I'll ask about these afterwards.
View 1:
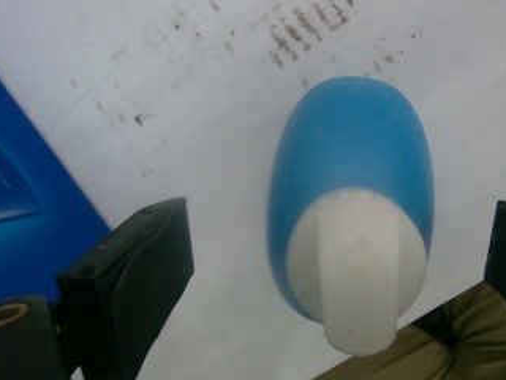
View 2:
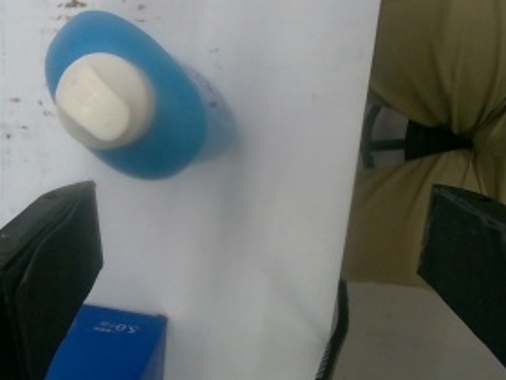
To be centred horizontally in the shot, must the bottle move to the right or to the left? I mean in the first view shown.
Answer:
Left
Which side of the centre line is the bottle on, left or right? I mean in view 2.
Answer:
Left
